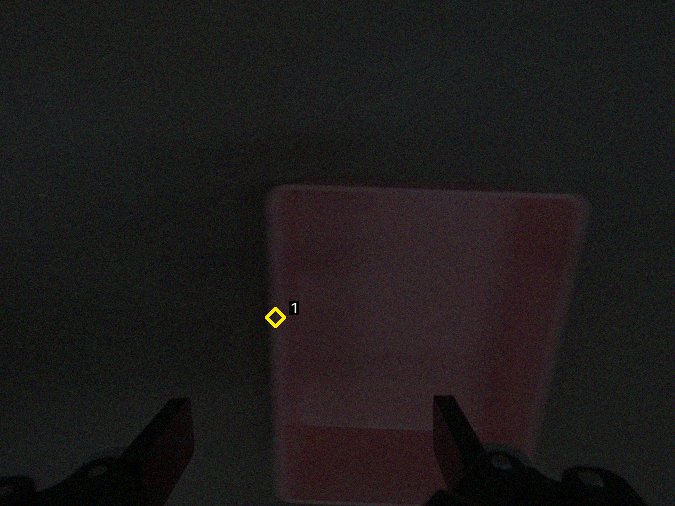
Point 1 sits 0.19 m from the gripper's fingertips.
